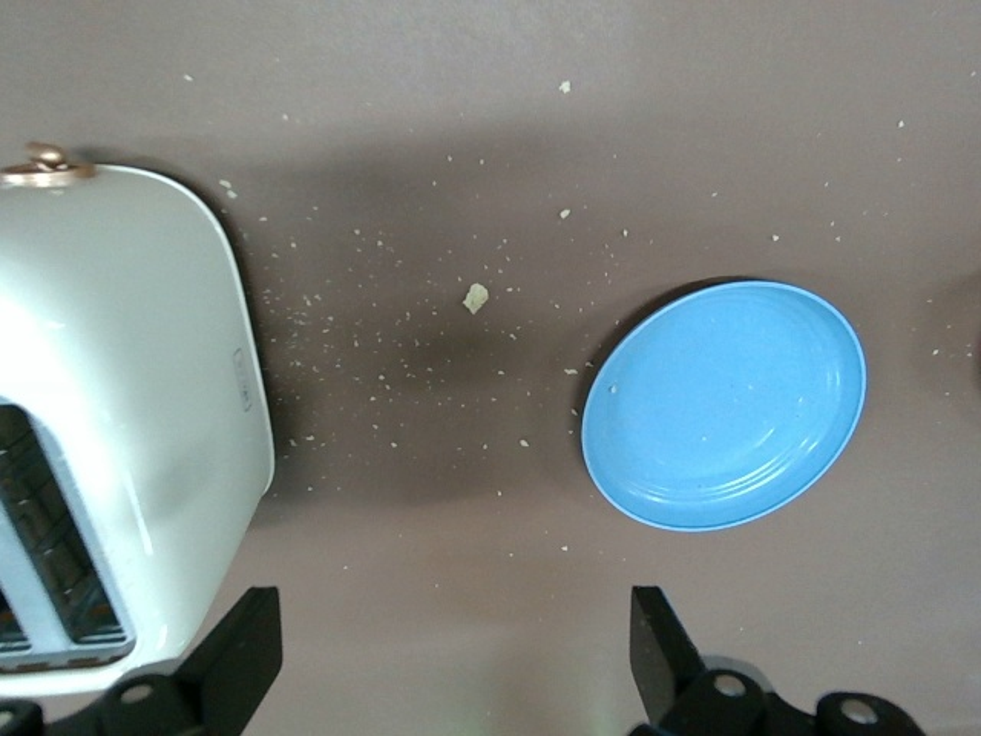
The plate near (727, 402) lies, in relation to the white toaster, on the right side of it in the image.
Along the camera's depth axis, the plate near (727, 402) relative to the white toaster is farther.
